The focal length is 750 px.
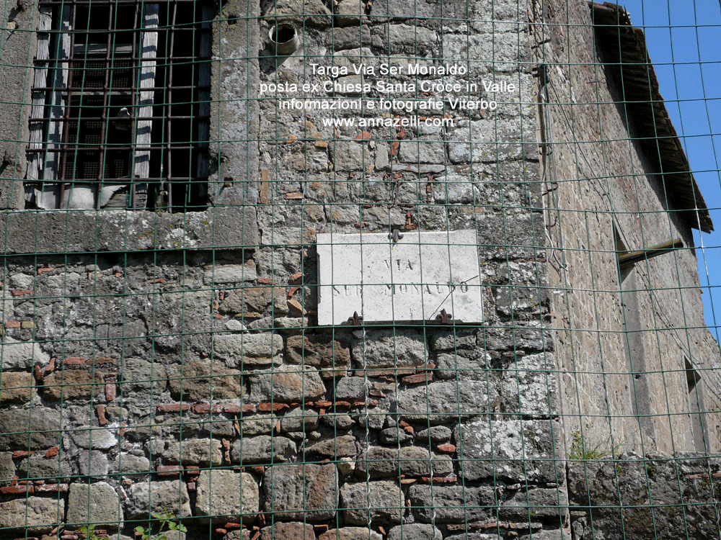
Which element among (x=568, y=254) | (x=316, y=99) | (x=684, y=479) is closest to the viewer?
(x=684, y=479)

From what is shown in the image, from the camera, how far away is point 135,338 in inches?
143

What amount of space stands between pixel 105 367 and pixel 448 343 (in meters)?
1.66

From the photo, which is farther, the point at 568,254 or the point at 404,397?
the point at 568,254

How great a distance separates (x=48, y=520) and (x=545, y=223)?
2.82m

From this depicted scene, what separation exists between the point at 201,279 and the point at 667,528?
96.8 inches

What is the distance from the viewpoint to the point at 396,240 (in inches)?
146

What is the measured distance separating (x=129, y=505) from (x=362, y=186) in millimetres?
1892

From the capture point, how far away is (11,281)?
3.74 metres

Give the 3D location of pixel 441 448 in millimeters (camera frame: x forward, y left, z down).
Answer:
(3447, -374, 827)

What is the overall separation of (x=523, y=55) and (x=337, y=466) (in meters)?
2.36

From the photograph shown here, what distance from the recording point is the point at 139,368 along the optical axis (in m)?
3.60

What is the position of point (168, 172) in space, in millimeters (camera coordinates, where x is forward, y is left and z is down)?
(3992, 1027, -522)

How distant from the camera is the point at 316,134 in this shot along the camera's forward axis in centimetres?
392

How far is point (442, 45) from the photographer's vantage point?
4043mm

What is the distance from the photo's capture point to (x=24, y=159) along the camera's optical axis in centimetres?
399

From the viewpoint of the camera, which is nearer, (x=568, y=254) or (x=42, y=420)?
(x=42, y=420)

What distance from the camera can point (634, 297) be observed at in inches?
266

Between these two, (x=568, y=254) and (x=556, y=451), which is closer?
(x=556, y=451)

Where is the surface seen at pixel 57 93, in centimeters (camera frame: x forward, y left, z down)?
(419, 170, -99)

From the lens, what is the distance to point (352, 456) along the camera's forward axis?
3457 millimetres

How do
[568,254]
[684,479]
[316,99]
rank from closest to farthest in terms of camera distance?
[684,479] → [316,99] → [568,254]

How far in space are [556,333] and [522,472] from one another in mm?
883
